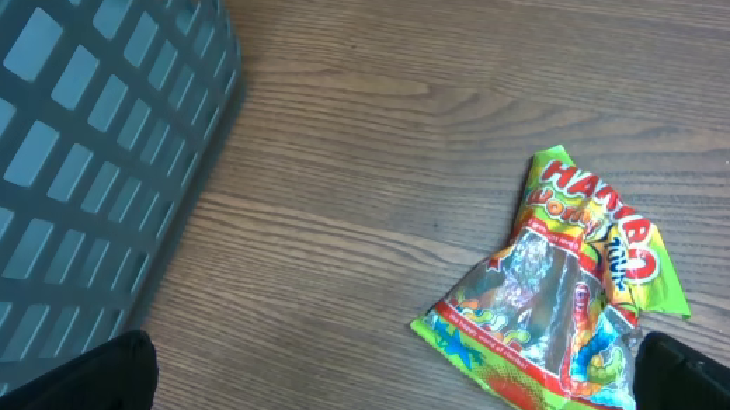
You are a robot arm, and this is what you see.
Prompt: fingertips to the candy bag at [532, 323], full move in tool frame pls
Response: 8.4 centimeters to the right / 11.1 centimeters down / 13.5 centimeters forward

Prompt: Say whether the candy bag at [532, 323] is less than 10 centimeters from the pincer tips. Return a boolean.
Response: false

